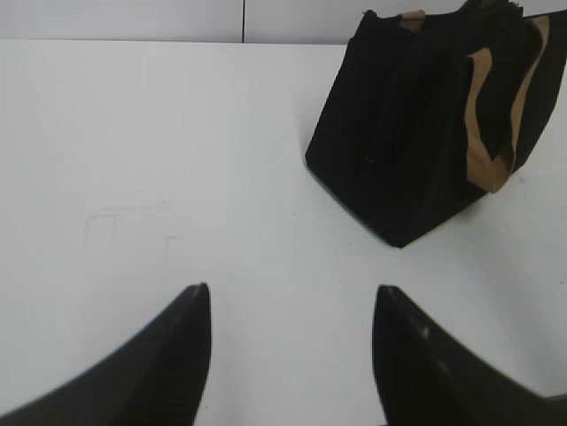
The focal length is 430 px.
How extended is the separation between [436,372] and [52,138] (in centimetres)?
56.3

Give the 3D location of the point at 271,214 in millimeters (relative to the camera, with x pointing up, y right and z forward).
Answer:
(-15, -16, 471)

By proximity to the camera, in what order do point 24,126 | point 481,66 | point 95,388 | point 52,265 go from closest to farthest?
point 95,388, point 481,66, point 52,265, point 24,126

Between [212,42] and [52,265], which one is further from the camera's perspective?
[212,42]

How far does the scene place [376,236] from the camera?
0.46 metres

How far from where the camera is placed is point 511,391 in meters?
0.07

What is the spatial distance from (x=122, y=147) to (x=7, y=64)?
0.27 m

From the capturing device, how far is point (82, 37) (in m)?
0.70

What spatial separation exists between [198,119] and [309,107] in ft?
0.51

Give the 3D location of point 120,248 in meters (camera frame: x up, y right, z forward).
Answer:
(-0.047, -0.162, 0.428)

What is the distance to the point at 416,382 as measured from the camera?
8.7 centimetres

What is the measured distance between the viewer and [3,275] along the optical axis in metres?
0.40

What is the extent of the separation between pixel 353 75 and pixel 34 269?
13.57 inches

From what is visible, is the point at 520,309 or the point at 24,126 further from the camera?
the point at 24,126

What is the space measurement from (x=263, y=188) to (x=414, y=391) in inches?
16.36

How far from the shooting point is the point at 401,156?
1.285 feet

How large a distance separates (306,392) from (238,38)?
569 millimetres

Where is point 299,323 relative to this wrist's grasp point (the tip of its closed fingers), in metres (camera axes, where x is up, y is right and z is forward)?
(-0.076, 0.010, 0.265)

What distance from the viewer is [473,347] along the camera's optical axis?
37.9 centimetres

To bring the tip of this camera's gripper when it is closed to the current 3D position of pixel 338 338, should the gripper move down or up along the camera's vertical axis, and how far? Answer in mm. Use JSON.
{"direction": "down", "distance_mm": 87}

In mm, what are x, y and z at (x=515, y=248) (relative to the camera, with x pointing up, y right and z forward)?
(-50, 238, 456)

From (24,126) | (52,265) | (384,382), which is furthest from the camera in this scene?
(24,126)

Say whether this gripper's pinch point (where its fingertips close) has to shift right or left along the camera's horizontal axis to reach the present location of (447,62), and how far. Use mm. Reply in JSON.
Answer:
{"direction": "right", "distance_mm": 117}

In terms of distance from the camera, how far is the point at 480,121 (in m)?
0.36

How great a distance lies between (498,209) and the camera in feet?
1.62

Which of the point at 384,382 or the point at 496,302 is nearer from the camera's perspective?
the point at 384,382

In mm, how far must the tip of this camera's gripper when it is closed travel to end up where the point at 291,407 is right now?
252
